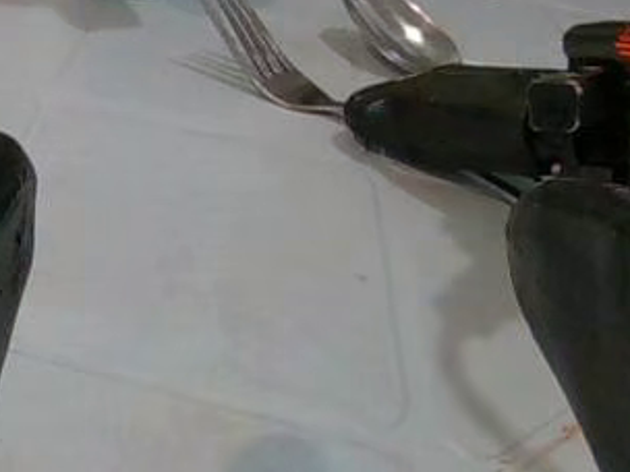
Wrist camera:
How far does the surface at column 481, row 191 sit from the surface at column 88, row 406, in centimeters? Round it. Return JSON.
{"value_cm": 14}

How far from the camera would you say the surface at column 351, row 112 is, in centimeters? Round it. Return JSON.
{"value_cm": 28}

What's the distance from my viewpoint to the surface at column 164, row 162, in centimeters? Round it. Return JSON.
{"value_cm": 25}

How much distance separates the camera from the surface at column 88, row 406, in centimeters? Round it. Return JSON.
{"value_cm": 17}

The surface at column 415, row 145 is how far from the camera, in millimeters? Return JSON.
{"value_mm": 266}

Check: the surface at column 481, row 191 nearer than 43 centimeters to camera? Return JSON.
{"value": true}

